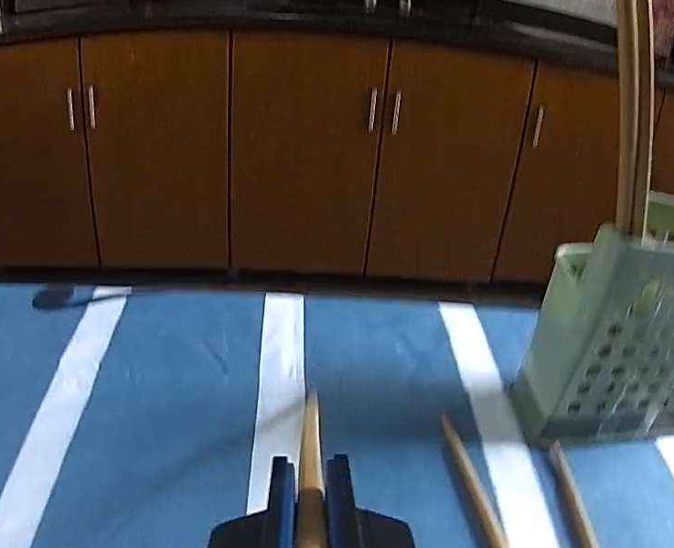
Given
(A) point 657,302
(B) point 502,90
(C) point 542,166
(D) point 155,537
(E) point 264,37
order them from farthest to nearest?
(C) point 542,166
(B) point 502,90
(E) point 264,37
(A) point 657,302
(D) point 155,537

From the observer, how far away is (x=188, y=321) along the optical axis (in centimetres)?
37.8

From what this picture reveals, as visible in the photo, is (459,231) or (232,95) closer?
(232,95)

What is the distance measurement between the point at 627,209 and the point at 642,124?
0.043 metres

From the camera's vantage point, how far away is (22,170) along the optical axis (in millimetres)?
1333

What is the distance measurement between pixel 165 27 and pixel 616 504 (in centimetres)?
129.4

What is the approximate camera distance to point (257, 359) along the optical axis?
0.352 meters

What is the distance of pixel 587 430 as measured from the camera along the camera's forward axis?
307 millimetres

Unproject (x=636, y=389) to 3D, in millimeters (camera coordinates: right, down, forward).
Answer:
(177, 63, 293)

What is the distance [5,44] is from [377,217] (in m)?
1.084

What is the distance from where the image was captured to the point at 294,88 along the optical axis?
1.298 m

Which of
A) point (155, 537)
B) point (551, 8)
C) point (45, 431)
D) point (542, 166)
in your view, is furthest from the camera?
point (551, 8)

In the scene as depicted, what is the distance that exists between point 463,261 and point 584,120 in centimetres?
53.1

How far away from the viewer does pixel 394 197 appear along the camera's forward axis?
1.460 m

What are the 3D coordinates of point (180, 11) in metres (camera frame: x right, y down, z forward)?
(-0.375, -0.661, 1.252)

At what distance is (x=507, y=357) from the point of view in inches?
15.01

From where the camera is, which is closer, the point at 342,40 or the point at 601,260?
the point at 601,260

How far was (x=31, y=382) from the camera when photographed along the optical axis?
1.015ft

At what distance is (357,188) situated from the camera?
1.444 m

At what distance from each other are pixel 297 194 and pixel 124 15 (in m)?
0.651

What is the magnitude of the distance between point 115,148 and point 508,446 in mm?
1294

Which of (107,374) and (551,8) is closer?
(107,374)

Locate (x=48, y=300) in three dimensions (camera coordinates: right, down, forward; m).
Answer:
(-0.217, 0.016, 0.383)
